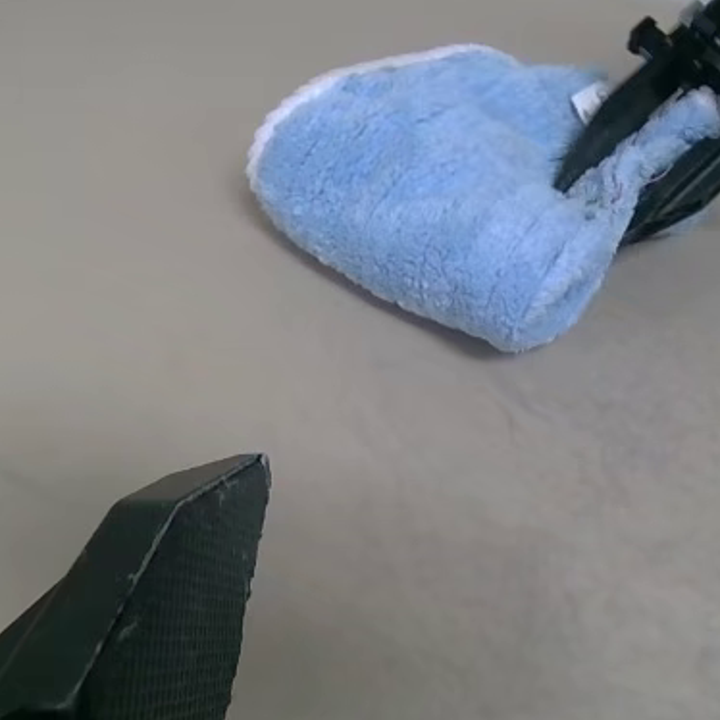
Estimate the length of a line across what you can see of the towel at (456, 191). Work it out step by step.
True size ~ 12.4 cm
Edge pixels: (250, 150), (625, 225)
Apparent size = sqrt((625 - 250)**2 + (225 - 150)**2) = 382 px
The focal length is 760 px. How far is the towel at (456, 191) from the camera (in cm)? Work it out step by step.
Depth = focal length * true size / apparent size = 760 * 12.4 / 382 = 24.7 cm
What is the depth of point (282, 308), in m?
0.231
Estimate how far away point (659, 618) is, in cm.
18.4
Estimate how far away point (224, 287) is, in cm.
23.2
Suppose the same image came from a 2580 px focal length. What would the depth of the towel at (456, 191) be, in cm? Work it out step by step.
Depth = focal length * true size / apparent size = 2580 * 12.4 / 382 = 83.7 cm
